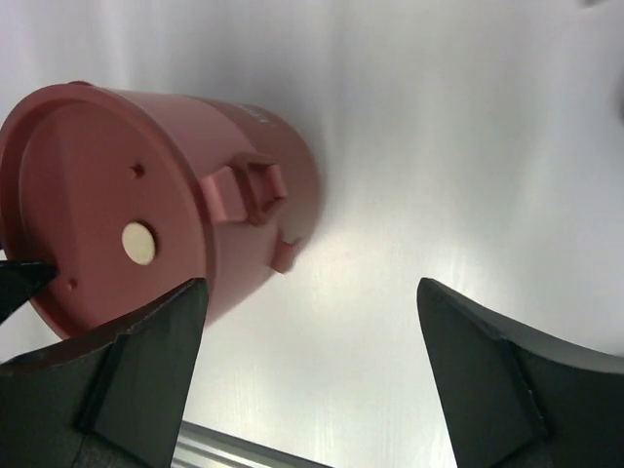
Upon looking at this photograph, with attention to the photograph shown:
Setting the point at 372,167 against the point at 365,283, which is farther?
the point at 365,283

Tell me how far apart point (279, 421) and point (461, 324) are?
348 millimetres

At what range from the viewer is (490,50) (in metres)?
0.25

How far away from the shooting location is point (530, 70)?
24.3 centimetres

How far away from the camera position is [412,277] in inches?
12.07

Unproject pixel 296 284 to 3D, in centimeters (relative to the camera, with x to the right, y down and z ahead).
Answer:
(-1.7, 4.2, 34.7)

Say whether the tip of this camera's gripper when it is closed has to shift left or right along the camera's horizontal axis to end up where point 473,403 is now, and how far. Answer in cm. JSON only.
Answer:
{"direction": "right", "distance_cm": 4.3}

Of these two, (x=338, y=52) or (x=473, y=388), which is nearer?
(x=473, y=388)

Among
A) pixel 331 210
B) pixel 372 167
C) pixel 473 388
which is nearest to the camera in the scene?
pixel 473 388

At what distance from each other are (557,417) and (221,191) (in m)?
0.14

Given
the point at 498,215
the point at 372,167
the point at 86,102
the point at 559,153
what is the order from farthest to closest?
the point at 372,167, the point at 498,215, the point at 559,153, the point at 86,102

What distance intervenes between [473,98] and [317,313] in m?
0.21

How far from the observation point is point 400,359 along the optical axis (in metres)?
0.33

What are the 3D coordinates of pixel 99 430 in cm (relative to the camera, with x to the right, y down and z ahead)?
(-4.3, 3.9, 7.6)

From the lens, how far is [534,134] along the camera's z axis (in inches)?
9.88

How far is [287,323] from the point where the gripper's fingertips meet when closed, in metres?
0.22

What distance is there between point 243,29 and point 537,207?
26.0 cm

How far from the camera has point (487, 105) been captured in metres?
0.26

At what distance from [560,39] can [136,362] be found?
285mm

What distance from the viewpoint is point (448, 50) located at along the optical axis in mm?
256

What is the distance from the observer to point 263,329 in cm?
37.4

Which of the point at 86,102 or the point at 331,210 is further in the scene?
the point at 331,210

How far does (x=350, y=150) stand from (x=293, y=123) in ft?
0.17

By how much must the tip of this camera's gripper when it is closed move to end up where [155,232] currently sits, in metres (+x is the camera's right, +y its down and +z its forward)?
(-0.075, -0.022, 0.033)

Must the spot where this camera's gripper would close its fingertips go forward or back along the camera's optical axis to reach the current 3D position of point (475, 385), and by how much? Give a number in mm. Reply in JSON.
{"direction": "back", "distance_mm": 52}

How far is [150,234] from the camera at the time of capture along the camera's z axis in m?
0.18

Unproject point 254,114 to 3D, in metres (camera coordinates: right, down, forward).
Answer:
(-0.042, -0.086, 0.264)
